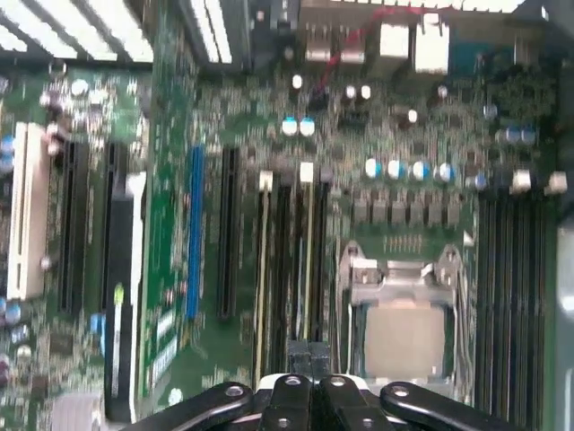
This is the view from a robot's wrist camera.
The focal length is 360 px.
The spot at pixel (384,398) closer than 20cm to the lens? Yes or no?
Yes.

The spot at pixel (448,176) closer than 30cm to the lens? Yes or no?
Yes.

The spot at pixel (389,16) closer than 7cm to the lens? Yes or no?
No.

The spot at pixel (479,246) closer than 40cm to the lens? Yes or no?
Yes.

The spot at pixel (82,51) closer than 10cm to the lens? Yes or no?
No.

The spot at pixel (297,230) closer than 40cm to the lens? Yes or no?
Yes.

